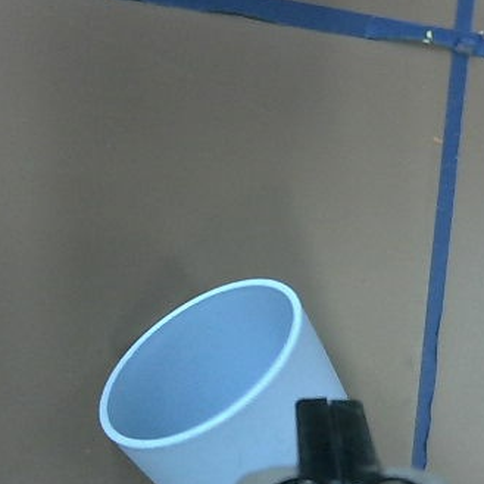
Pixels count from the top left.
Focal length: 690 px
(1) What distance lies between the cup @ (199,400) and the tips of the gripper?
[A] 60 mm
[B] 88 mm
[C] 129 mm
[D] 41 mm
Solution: [B]
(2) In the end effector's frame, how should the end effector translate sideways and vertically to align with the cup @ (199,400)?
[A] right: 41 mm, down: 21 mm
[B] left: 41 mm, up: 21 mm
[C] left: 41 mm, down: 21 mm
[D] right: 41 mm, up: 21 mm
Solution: [C]
